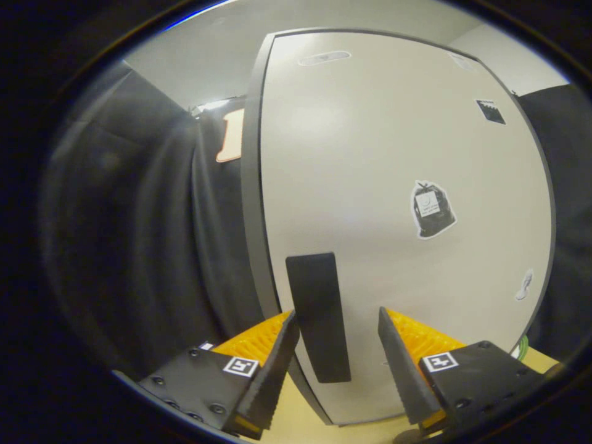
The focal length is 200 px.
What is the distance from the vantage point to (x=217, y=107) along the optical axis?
2.856 feet

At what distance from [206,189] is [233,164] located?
15.8 centimetres

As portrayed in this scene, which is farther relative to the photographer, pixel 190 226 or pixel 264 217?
pixel 190 226

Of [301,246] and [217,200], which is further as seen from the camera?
[217,200]

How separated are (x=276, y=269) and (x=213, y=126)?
3.249 ft

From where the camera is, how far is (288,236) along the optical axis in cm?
14.7

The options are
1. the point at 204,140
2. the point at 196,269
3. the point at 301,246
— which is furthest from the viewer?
the point at 204,140

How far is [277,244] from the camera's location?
147 mm

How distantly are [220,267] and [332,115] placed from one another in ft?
2.283

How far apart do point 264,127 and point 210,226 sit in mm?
659

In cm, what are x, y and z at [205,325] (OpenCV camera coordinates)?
(-38.0, 44.3, 62.9)

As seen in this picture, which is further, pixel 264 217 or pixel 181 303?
pixel 181 303

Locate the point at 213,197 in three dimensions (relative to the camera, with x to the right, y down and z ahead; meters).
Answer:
(-0.330, -0.113, 0.751)

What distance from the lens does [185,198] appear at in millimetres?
729

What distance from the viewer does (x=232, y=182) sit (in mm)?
757

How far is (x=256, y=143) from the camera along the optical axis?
0.490 feet

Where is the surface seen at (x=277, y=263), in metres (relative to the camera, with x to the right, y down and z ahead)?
(-0.015, 0.034, 0.145)

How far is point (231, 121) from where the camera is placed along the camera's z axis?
82.6 cm

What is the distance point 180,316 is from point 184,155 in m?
0.730

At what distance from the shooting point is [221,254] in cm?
70.5

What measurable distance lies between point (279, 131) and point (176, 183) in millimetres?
723

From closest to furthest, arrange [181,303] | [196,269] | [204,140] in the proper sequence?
[181,303] < [196,269] < [204,140]

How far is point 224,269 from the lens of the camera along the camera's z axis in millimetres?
696
